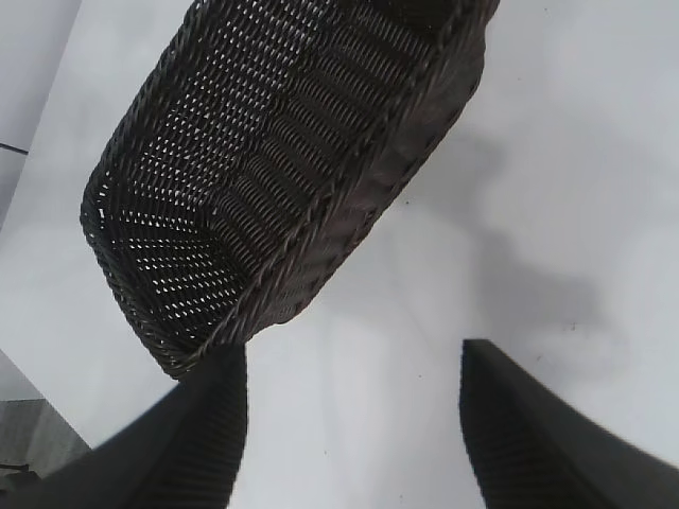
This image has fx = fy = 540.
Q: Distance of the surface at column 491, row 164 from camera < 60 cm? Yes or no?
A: Yes.
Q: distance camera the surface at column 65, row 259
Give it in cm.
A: 56.0 cm.
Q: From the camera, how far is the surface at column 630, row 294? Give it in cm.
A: 29.5 cm.
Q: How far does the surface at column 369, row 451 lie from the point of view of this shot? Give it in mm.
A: 346 mm.
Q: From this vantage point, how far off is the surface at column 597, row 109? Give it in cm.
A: 32.8 cm.
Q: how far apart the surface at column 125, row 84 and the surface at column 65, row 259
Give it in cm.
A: 19.5 cm.
